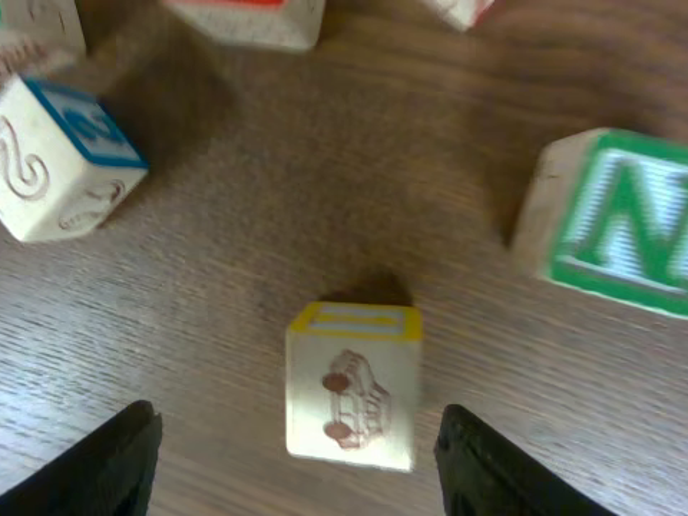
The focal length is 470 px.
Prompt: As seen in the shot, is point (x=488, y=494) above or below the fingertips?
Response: below

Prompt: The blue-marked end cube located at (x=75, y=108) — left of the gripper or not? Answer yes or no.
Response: yes

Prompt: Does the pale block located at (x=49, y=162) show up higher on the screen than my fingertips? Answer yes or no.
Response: yes

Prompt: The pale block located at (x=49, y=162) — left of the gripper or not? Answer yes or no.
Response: yes

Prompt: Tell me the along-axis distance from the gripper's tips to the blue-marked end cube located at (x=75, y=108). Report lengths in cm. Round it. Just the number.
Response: 6

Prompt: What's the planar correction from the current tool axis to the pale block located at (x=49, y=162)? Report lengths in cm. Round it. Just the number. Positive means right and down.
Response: [-6, -4]

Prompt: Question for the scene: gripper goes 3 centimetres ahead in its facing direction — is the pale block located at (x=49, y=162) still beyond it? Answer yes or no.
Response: yes

